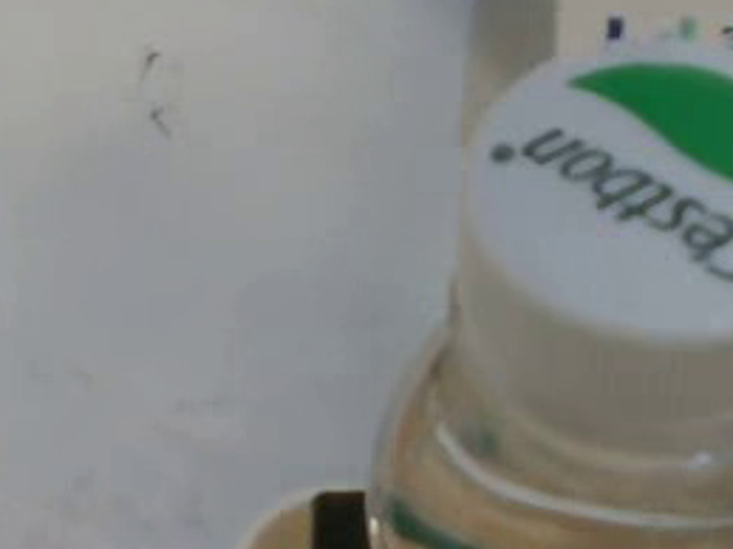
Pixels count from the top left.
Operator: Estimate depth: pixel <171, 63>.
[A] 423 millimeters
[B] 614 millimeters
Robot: [A] 423 millimeters
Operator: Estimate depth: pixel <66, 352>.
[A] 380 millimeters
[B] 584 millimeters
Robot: [A] 380 millimeters
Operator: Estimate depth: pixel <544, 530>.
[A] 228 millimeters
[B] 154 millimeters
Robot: [B] 154 millimeters
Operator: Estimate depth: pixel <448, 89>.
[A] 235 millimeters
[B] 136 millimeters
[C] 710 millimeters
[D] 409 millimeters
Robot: [D] 409 millimeters
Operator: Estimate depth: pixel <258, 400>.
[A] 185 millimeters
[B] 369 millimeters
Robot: [B] 369 millimeters
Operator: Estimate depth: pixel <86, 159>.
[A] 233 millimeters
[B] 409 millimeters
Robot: [B] 409 millimeters
